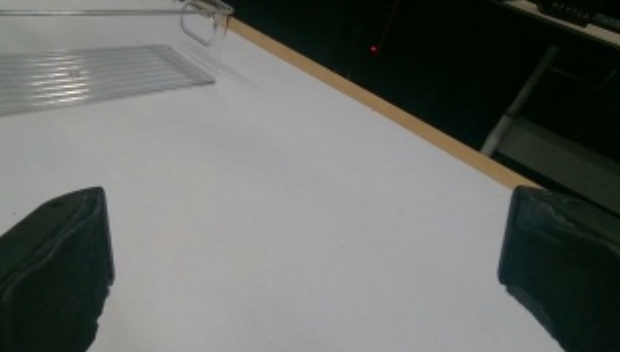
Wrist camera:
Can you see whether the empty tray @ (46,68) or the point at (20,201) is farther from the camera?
empty tray @ (46,68)
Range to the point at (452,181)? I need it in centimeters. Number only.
40.6
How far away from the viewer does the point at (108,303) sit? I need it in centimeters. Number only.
19.4
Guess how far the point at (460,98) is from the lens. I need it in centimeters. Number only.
171.2
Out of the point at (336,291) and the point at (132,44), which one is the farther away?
point at (132,44)
